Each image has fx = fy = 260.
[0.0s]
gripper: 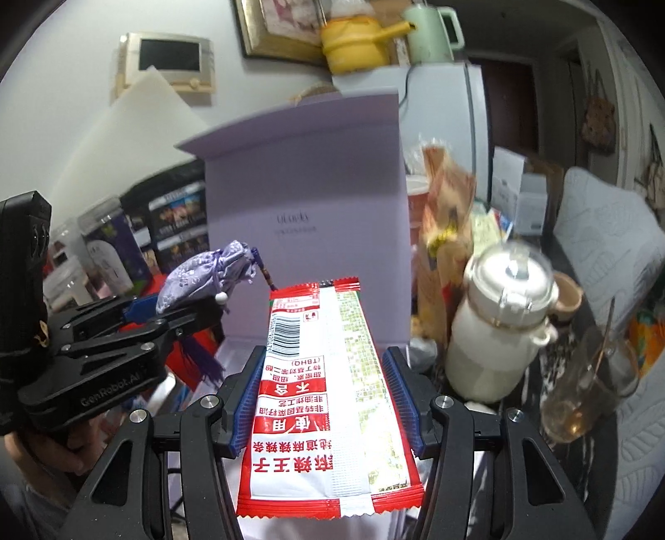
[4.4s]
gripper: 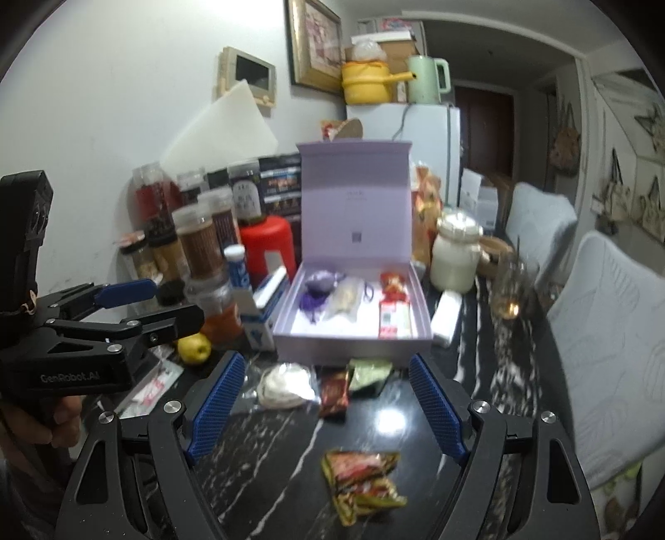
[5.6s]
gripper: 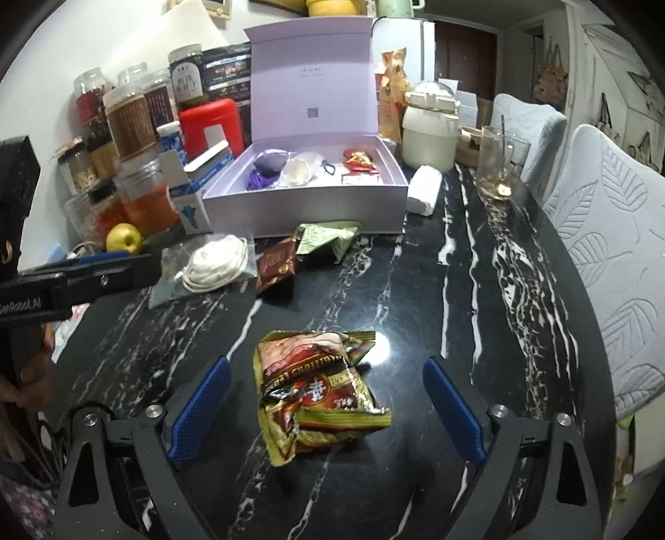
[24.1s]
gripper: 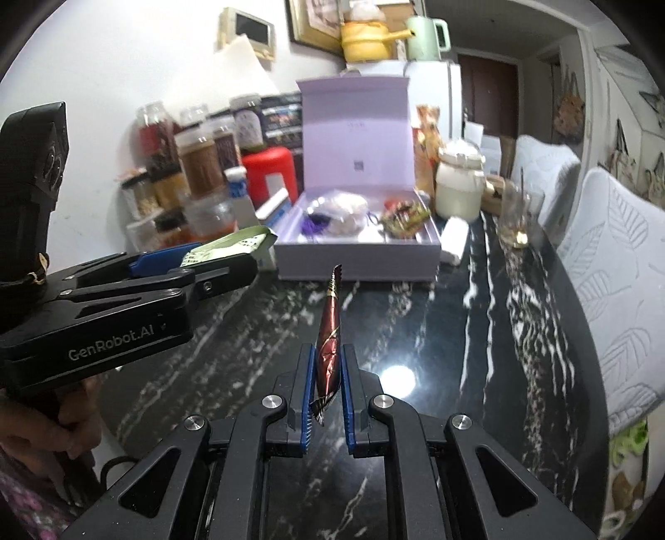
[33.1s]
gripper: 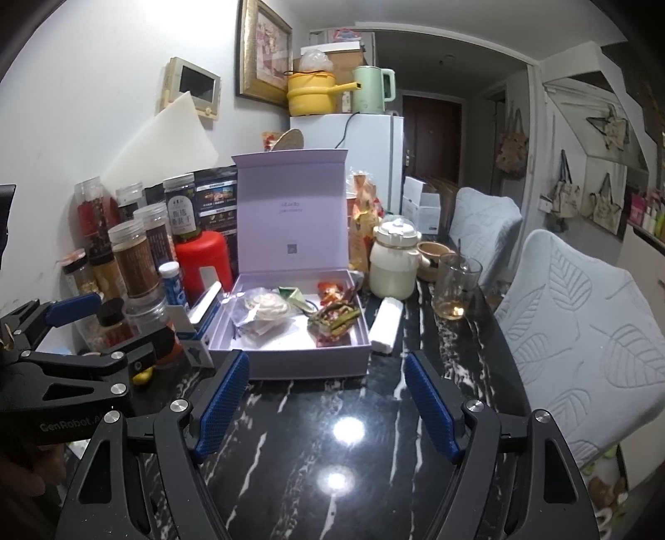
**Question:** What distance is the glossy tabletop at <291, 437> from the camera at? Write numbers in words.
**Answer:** Twenty-six centimetres

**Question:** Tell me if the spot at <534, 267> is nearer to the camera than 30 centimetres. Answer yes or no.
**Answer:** No

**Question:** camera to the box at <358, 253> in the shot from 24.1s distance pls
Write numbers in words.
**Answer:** Thirty-two centimetres

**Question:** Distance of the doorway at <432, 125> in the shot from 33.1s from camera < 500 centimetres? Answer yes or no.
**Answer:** Yes

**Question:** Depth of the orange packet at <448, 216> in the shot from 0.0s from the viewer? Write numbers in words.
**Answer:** Twenty centimetres

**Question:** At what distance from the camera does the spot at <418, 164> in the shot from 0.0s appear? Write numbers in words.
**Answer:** Forty-seven centimetres

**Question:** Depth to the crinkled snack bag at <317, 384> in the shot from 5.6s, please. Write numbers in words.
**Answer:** Twelve centimetres

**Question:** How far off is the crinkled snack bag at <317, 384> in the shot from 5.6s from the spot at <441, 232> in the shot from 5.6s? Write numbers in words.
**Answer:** Twenty-three centimetres

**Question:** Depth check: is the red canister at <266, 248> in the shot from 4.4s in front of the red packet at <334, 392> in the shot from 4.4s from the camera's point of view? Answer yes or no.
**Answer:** No

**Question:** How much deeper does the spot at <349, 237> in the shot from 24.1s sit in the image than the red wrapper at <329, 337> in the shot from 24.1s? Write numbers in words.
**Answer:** Thirty-one centimetres

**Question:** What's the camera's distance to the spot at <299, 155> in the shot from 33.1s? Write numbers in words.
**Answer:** Forty-four centimetres

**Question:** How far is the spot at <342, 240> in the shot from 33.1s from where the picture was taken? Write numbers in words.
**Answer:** Fifty centimetres

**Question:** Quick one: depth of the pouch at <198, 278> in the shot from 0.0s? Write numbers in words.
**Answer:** Fourteen centimetres

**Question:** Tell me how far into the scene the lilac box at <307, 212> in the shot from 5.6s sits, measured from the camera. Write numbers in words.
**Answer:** Twenty-six centimetres

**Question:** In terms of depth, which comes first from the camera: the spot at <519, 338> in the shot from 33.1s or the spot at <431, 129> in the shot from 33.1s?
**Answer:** The spot at <519, 338> in the shot from 33.1s

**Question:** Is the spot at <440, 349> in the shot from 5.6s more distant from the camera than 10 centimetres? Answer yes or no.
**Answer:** Yes

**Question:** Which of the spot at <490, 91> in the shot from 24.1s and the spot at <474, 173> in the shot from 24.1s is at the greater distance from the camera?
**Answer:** The spot at <490, 91> in the shot from 24.1s

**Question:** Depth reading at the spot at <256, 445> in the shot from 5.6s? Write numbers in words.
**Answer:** Thirteen centimetres

